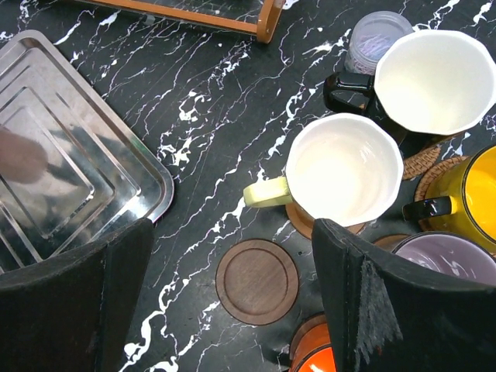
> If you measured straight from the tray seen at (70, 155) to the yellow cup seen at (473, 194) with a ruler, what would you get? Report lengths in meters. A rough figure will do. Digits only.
0.47
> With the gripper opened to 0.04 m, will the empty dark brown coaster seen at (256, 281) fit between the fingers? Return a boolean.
false
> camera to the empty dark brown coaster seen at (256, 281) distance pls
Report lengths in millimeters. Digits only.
324
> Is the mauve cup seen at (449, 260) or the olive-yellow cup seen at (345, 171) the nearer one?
olive-yellow cup
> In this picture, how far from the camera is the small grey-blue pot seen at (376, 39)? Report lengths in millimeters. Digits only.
310
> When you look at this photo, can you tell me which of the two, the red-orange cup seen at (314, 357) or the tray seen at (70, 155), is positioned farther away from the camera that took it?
tray
